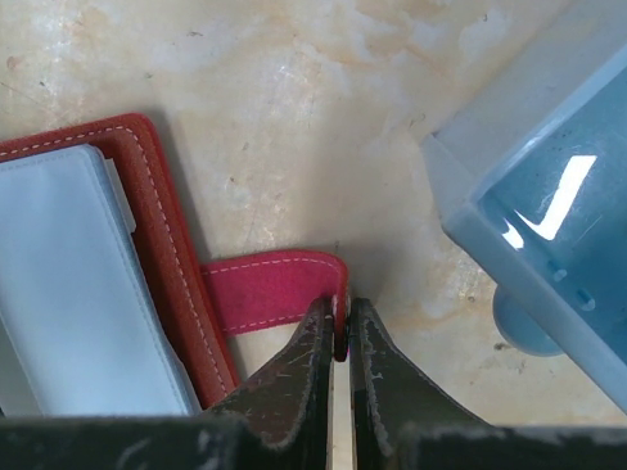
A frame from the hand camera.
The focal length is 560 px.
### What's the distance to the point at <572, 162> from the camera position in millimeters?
129 mm

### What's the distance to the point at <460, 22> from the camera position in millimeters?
126 mm

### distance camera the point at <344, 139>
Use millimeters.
137 mm

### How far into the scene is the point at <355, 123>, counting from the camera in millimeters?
136 mm

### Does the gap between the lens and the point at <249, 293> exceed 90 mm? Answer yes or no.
yes

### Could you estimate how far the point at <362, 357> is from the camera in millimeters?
100 mm

